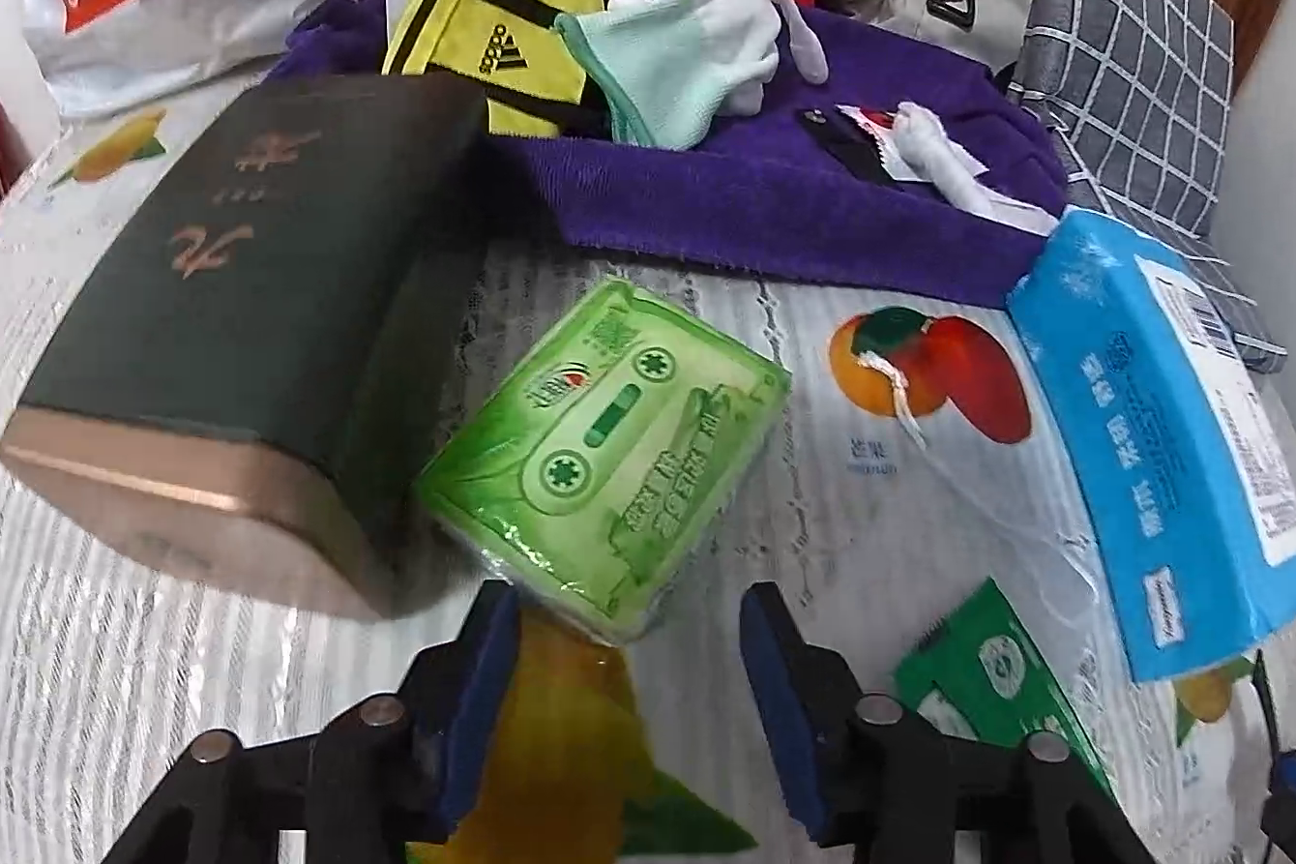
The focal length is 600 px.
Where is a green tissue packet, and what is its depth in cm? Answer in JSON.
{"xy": [587, 478], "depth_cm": 11.7}
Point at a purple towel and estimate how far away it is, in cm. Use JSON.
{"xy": [753, 199], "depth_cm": 16.2}
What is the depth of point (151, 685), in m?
0.101
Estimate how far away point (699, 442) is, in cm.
12.3
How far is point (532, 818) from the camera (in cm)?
10.4
